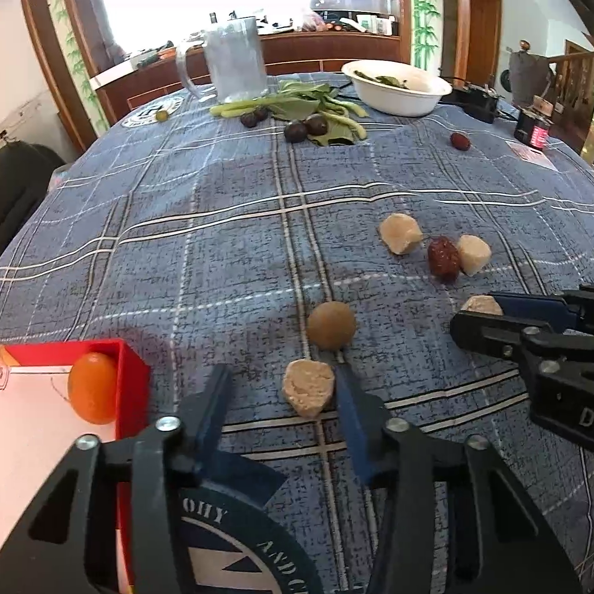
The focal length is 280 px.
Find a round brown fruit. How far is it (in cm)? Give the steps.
Location: (330, 324)
Endpoints: (315, 308), (349, 343)
Size in the image = √((349 − 315)² + (343 − 308)²) = 49 px
True size ≈ 2.2 cm
Distance = focal length × true size ÷ size in the image = 280 × 2.2 ÷ 49 = 12.6 cm
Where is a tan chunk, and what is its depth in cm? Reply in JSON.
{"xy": [307, 386], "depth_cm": 11.3}
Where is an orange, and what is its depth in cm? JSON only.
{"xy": [91, 380], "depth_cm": 10.4}
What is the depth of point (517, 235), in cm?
16.0
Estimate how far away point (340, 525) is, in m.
0.088
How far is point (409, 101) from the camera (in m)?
0.250
